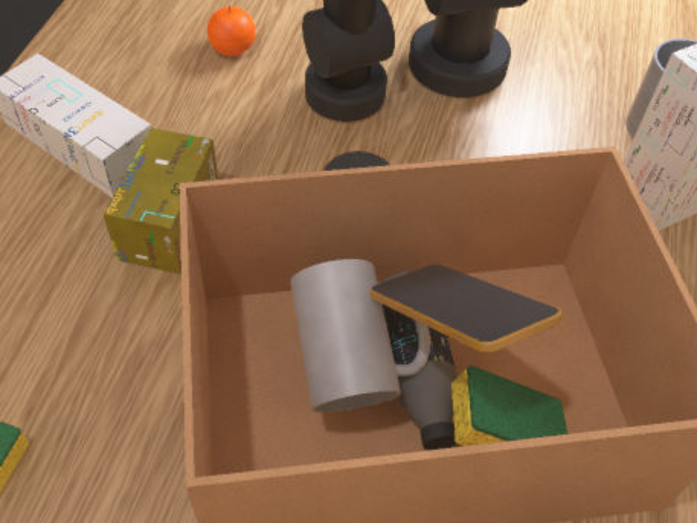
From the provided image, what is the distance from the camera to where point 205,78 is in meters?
0.989

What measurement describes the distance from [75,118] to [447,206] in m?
0.420

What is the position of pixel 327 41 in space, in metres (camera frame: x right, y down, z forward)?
(-0.023, -0.240, 0.860)

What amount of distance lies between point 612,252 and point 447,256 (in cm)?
15.5

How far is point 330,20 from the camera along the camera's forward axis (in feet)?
2.831

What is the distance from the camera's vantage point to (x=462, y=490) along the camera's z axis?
1.912ft

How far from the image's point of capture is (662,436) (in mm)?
553

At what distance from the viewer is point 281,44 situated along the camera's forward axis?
1.033 meters

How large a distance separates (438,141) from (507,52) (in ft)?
0.512

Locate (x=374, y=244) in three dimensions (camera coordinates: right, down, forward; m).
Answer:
(0.025, -0.016, 0.758)

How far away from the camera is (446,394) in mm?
687

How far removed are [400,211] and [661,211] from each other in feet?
0.997

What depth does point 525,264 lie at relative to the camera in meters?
0.824

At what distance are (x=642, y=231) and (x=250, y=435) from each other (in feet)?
1.233

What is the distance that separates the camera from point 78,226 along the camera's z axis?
2.758 feet

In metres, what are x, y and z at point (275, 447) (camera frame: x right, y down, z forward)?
(-0.064, 0.162, 0.702)

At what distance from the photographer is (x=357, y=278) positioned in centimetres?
67.2
